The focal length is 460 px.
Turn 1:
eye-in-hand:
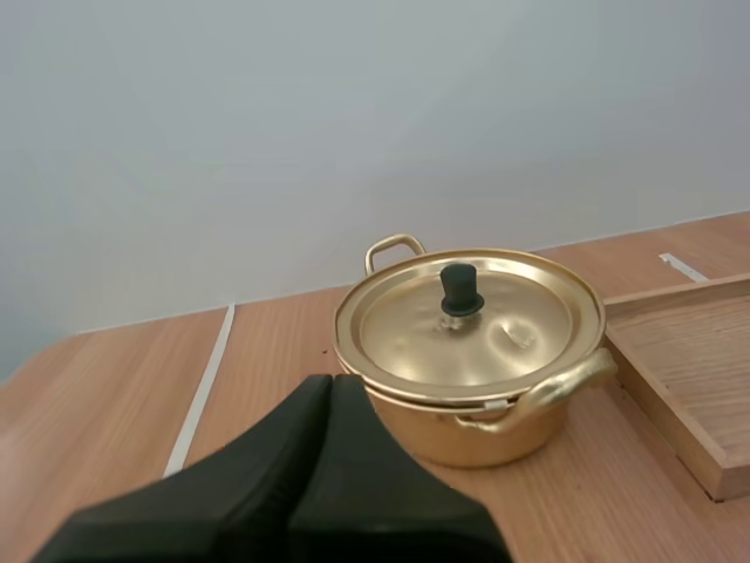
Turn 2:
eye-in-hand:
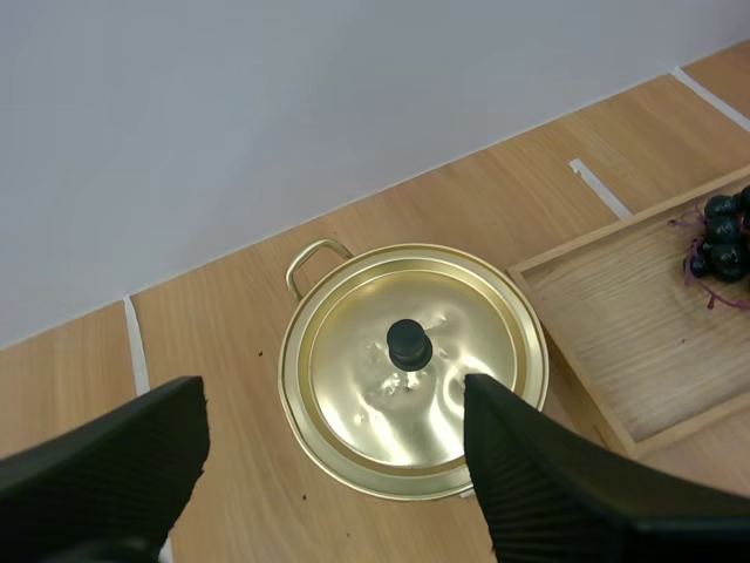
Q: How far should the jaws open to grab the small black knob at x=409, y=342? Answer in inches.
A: 1.0
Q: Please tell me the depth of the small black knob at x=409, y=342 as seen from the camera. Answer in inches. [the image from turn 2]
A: 10.4
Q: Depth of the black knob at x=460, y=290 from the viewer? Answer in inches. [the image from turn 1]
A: 10.9
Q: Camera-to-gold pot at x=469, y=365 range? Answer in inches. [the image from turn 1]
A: 9.8
